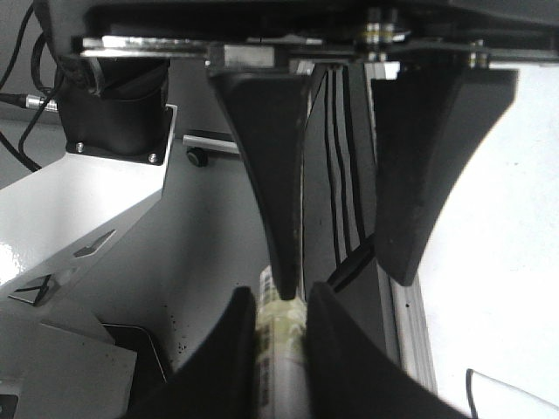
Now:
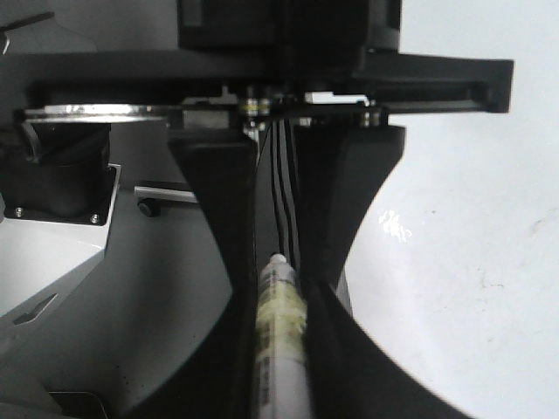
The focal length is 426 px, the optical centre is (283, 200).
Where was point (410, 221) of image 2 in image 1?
[488, 173]
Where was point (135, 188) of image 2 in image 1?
[184, 137]
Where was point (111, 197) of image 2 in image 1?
[168, 138]
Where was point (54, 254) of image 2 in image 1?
[114, 190]
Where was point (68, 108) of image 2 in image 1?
moved
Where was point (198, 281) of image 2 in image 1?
[243, 231]
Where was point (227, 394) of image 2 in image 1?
on the gripper
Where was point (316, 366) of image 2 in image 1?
on the gripper
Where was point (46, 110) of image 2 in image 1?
moved
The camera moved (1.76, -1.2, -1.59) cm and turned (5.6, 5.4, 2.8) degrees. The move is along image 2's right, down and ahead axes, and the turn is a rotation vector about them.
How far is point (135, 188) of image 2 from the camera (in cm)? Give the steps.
Same point in image 1: (184, 137)
Lens distortion: small
With the camera's turn undone = (184, 137) rotated by (-5.6, -5.4, -2.8) degrees = (140, 184)
Disparity in x = 140 - 135 = 5 px, too small to triangulate
Depth by eye ≈ 130.0 cm
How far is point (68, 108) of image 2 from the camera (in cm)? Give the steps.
Same point in image 1: it moved, so can't triangulate
Depth by eye ≈ 11.3 cm
